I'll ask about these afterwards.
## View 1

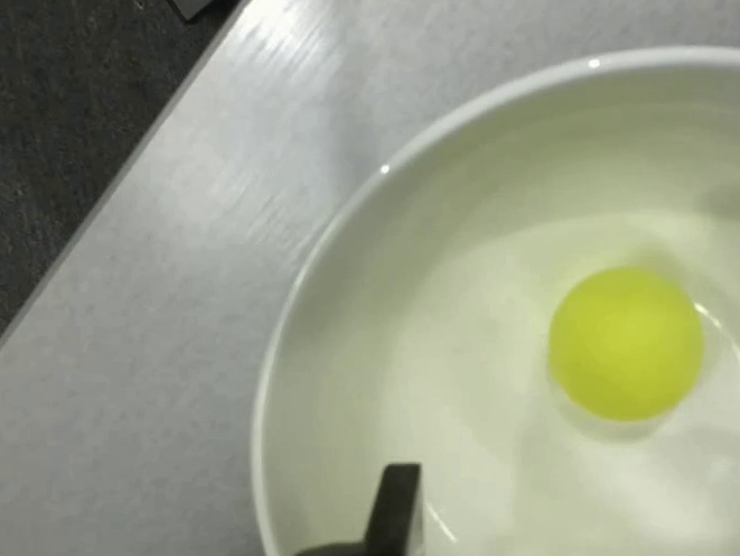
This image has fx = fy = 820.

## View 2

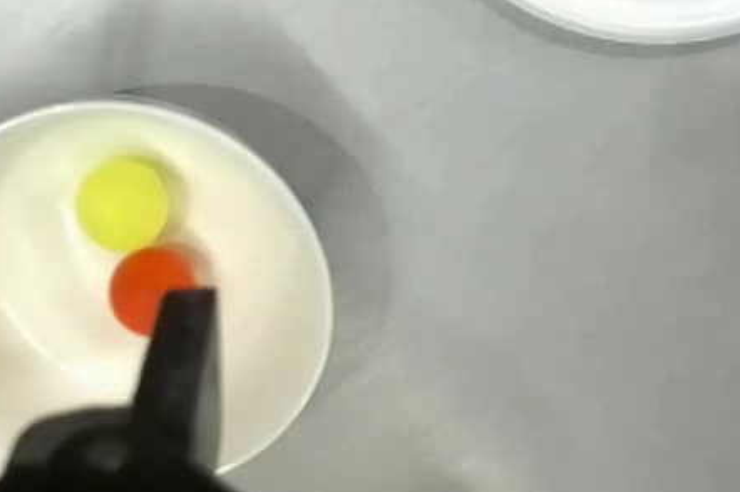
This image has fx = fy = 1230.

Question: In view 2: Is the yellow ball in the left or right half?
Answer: left

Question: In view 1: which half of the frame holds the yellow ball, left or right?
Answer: right

